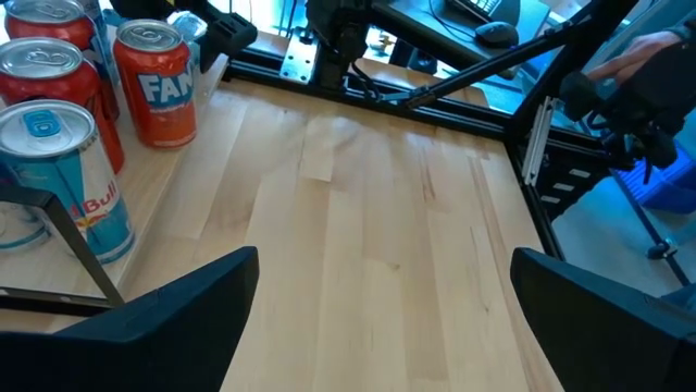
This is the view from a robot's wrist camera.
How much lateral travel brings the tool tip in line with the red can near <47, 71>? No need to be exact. Left 9 in
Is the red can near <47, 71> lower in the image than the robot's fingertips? No
